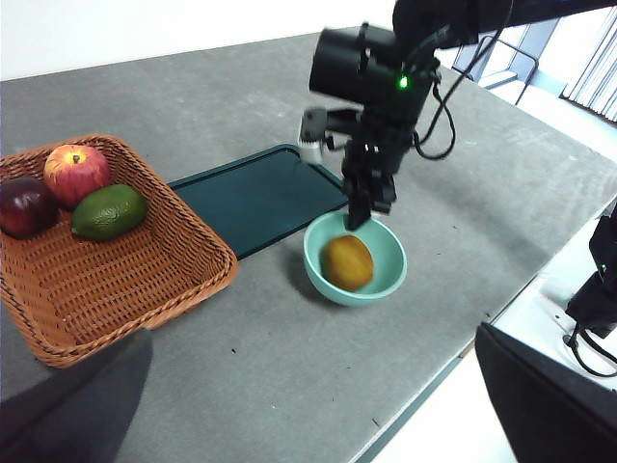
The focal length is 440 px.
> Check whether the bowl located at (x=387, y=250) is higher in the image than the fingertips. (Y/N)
Y
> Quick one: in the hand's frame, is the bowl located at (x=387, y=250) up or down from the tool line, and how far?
0.136 m down
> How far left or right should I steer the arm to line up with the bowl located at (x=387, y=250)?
0.086 m right
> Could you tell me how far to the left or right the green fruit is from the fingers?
0.224 m left
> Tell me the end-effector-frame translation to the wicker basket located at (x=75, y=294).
0.249 m left, 0.148 m down and 0.298 m forward
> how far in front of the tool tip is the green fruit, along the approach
Around 0.358 m
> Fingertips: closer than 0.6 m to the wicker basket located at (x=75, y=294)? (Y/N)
Y
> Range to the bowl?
Around 0.533 m
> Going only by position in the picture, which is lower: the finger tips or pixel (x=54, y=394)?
Pixel (x=54, y=394)
